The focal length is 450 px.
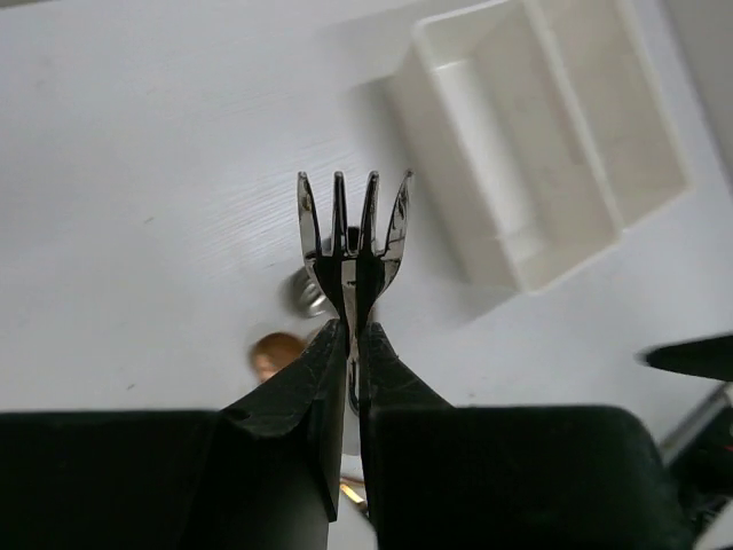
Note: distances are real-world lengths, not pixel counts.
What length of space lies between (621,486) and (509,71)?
526 millimetres

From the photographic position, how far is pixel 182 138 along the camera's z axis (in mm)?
393

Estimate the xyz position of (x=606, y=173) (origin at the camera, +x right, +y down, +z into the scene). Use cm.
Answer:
(31.1, -14.2, 58.5)

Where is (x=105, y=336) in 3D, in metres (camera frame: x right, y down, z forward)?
(-0.213, 0.044, 0.359)

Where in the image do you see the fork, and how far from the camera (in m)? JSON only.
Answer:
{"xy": [364, 270], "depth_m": 0.135}

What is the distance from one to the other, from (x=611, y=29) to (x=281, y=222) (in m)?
0.44

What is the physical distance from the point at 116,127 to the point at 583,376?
56.3 centimetres

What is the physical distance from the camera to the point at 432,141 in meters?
0.44

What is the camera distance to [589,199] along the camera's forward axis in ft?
1.52

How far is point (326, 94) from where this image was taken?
0.45 meters

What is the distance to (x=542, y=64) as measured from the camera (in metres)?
0.44

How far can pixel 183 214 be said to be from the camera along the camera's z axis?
38.8 centimetres

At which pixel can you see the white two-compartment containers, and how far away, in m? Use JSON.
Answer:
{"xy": [538, 149], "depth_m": 0.491}

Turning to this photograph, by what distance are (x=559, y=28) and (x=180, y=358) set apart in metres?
0.58

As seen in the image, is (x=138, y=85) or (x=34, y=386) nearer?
(x=34, y=386)

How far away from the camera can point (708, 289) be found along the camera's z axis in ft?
2.13

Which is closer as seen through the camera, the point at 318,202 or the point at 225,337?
the point at 225,337

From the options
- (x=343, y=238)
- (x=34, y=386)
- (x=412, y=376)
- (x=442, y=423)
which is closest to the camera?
(x=442, y=423)

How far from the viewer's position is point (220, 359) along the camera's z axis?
1.281 feet
